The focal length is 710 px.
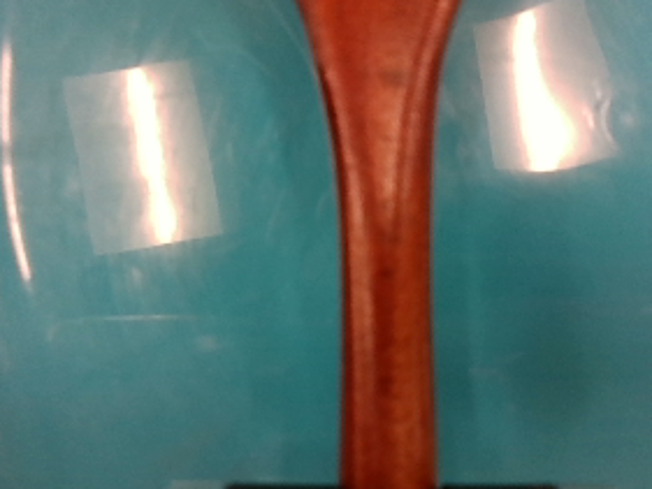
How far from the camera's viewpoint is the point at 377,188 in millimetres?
87

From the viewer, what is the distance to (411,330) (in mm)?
87

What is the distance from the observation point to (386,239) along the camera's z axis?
0.087 m

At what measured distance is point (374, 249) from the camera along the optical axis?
8.7 cm
